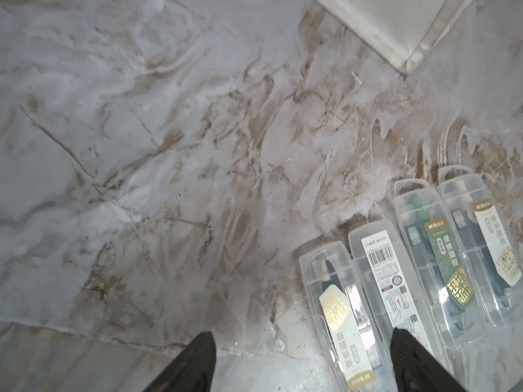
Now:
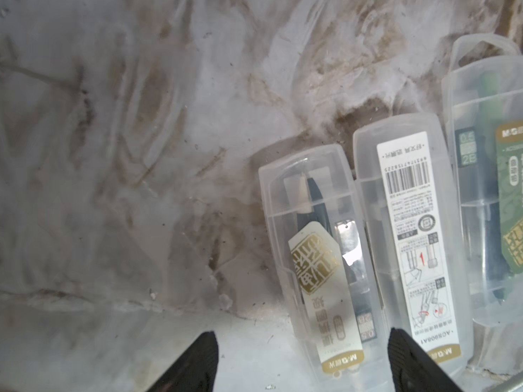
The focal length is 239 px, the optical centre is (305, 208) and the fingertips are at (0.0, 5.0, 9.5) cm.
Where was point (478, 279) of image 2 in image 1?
[441, 316]
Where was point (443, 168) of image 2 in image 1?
[400, 248]
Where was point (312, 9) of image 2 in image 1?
[320, 176]
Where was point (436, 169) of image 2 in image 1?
[396, 249]
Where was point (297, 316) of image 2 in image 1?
[328, 350]
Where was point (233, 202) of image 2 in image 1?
[284, 278]
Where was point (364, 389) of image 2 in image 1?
out of view
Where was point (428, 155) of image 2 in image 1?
[390, 242]
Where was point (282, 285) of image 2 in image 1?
[316, 328]
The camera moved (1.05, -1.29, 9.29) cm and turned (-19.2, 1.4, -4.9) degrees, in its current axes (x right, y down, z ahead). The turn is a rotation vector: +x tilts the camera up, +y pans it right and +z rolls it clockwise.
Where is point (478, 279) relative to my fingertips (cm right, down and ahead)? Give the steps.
Match in image 1: (441, 316)
Lens distortion: small
Without the rotation = (441, 316) rotated by (19.2, -1.4, 4.9) degrees = (416, 238)
Disparity in x = 416 − 478 = -62 px
Pixels from centre = 416 − 305 = 111 px
Depth = (focal length × move right − pixels from centre × move ahead) / disparity = (239 × 1.05 − 111 × 9.29) / (-62) = (250.95 − 1031.19) / (-62) = -780.24 / (-62) = 12.6 cm
Right of the camera ≈ 9.2 cm
Down from the camera ≈ 3.5 cm
From the fingertips = (right, down, depth) − fingertips = (9.2, 3.5, 12.6) − (0.0, 5.0, 9.5) = (9.2, -1.5, 3.1) cm
If I closed now, would that point be between the fingertips? no
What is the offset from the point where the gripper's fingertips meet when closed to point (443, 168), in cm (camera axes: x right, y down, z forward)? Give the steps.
Match in image 1: (400, 248)
Lens distortion: small
Without the rotation = (400, 248) rotated by (19.2, -1.4, 4.9) degrees = (393, 175)
Disparity in x = 393 − 443 = -50 px
Pixels from centre = 393 − 305 = 88 px
Depth = (focal length × move right − pixels from centre × move ahead) / disparity = (239 × 1.05 − 88 × 9.29) / (-50) = (250.95 − 817.52) / (-50) = -566.57 / (-50) = 11.3 cm
Right of the camera = (x − centre x) × depth / focal length = (443 − 305) × 11.3 / 239 = 6.5 cm
Down from the camera = (y − centre y) × depth / focal length = (168 − 208) × 11.3 / 239 = -1.9 cm
From the fingertips = (right, down, depth) − fingertips = (6.5, -1.9, 11.3) − (0.0, 5.0, 9.5) = (6.5, -6.9, 1.8) cm
If I closed now, would that point be between the fingertips? no
